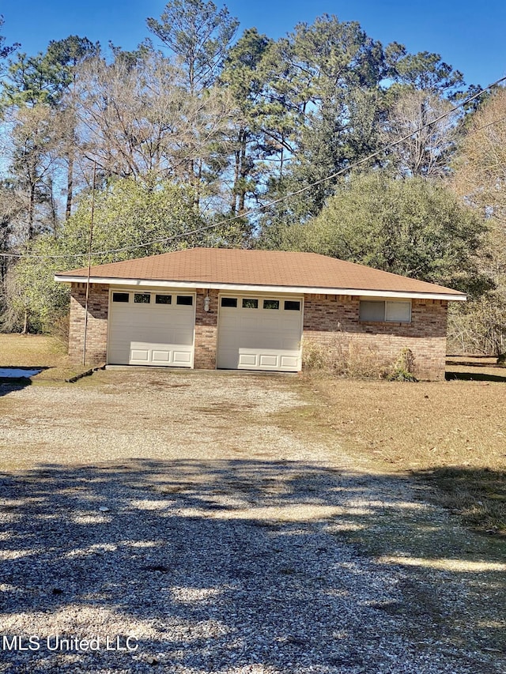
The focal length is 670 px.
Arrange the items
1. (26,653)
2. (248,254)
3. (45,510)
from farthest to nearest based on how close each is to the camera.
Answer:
(248,254)
(45,510)
(26,653)

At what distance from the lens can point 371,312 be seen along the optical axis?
64.3ft

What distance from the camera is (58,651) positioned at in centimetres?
303

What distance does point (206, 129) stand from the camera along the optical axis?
3794 cm

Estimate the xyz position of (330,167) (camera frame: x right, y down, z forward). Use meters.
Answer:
(4.49, -9.75, 38.81)

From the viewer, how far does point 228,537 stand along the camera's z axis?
4.81m

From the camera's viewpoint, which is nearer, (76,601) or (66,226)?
(76,601)

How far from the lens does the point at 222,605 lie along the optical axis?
3576 mm

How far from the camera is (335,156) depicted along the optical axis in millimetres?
39312

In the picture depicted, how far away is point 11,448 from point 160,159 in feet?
105

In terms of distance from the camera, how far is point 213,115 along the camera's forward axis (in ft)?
124

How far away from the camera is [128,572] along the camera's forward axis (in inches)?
158

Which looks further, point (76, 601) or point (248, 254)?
point (248, 254)

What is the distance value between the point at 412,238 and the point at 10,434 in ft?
66.1

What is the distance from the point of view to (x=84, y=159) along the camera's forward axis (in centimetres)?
3825

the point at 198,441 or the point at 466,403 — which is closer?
the point at 198,441

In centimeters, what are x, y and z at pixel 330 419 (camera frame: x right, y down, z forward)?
(128, 135, 1106)

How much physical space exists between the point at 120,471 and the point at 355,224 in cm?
2130

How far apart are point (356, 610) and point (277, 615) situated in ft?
1.46

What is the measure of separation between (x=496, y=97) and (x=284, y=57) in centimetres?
1716

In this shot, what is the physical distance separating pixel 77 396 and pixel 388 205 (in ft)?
56.1

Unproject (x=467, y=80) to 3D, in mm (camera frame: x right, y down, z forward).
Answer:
(15128, -18054, 47469)

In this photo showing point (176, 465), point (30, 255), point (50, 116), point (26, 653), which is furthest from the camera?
point (50, 116)
